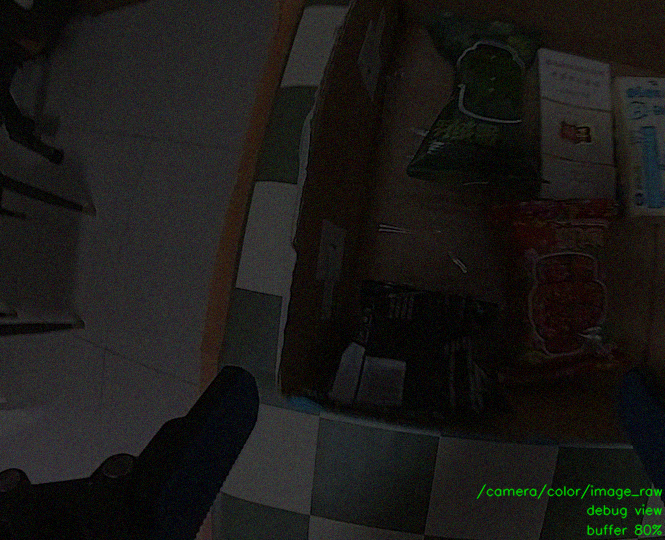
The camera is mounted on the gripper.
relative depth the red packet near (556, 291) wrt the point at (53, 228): -1.031 m
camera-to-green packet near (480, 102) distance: 0.233 m
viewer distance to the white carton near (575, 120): 0.260 m
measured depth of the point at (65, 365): 1.215 m
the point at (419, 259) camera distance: 0.283 m
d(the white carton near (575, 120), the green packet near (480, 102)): 0.083 m
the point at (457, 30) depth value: 0.253 m
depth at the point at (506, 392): 0.233 m
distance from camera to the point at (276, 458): 0.300 m
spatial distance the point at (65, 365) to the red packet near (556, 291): 1.407 m
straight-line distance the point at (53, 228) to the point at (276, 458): 1.327 m
